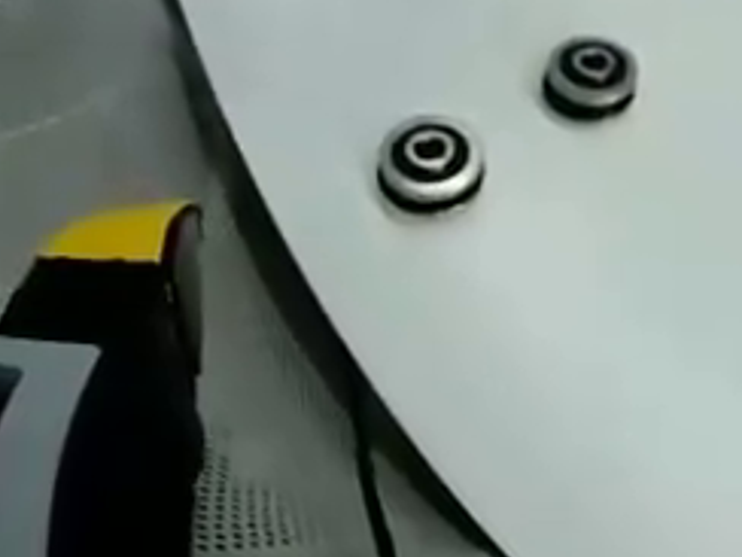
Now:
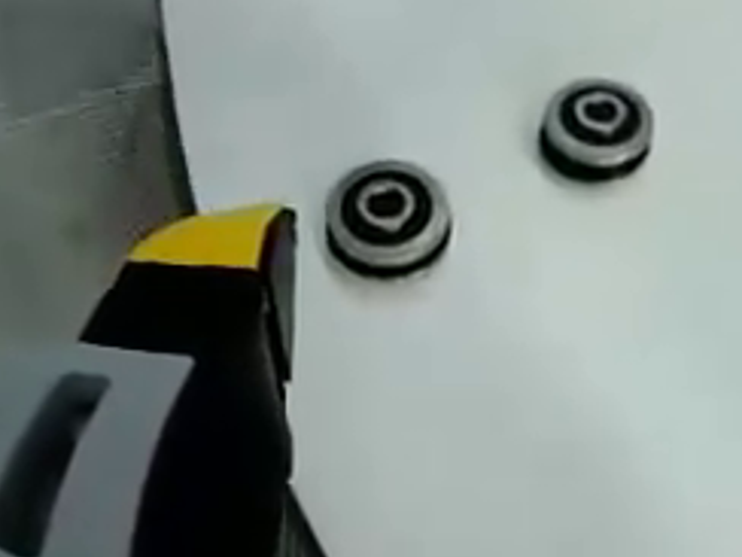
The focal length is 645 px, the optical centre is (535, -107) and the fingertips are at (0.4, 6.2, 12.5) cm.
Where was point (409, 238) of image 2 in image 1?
[451, 177]
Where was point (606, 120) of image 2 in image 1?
[599, 69]
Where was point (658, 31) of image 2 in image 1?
out of view
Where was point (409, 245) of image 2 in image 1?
[451, 182]
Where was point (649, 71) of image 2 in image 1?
[627, 29]
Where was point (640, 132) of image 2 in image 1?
[627, 77]
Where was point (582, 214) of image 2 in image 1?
[588, 150]
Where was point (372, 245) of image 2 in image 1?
[421, 184]
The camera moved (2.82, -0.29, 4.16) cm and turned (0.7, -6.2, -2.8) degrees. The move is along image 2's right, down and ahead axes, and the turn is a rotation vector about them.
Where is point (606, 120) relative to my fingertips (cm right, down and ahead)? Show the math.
In image 1: (599, 69)
Lens distortion: small
Without the rotation = (599, 69) rotated by (-0.7, 6.2, 2.8) degrees = (662, 85)
Disparity in x = 662 - 606 = 56 px
Pixels from centre = 662 - 535 = 127 px
Depth = (focal length * move right - pixels from centre * move ahead) / disparity = (645 * 2.82 - 127 * 4.16) / 56 = (1818.9 - 528.32) / 56 = 1290.58 / 56 = 23.0 cm
Right of the camera ≈ 2.6 cm
Down from the camera ≈ 8.5 cm
Offset = (right, down, depth) - fingertips = (2.6, 8.5, 23.0) - (0.4, 6.2, 12.5) = (2.2, 2.3, 10.5) cm
If I closed now, would that point be between the fingertips? no
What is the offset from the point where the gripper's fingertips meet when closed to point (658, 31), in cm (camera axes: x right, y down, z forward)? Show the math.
In image 1: out of view, so can't triangulate
Depth by eye ≈ 30.8 cm
Right of the camera ≈ 6.0 cm
Down from the camera ≈ 6.8 cm
Offset = (right, down, depth) - fingertips = (6.0, 6.8, 30.8) - (0.4, 6.2, 12.5) = (5.6, 0.6, 18.3) cm
If I closed now, would that point be between the fingertips? no
